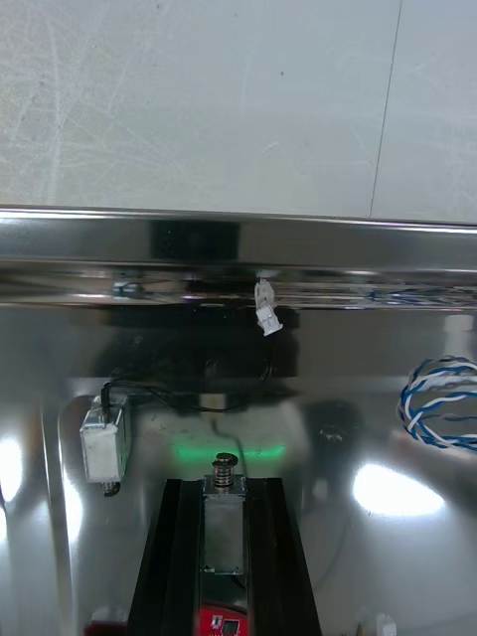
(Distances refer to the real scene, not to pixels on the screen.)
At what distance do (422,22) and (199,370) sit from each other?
0.120 m

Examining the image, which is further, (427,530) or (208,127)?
(427,530)

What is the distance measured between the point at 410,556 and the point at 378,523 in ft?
0.074

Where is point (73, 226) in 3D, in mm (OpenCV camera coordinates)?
(-34, -18, 84)

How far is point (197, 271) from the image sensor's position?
0.317 ft

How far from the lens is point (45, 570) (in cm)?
14.0

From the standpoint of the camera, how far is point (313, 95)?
0.361 ft

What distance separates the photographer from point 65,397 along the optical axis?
0.410 feet

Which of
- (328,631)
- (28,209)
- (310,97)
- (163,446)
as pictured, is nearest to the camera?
(28,209)

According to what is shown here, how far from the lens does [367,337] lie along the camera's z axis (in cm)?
12.8

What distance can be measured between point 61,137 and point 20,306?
5.1cm

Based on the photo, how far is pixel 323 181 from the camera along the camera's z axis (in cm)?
11.6

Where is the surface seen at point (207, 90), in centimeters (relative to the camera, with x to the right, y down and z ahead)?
(-0.6, -6.1, 10.8)

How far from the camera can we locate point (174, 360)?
4.91 inches

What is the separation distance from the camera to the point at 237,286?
0.118 meters

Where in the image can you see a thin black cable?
(214,408)

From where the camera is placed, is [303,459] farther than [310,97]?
Yes

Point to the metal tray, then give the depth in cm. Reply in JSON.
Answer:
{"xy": [239, 239], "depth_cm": 8.7}

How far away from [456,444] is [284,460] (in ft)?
0.205
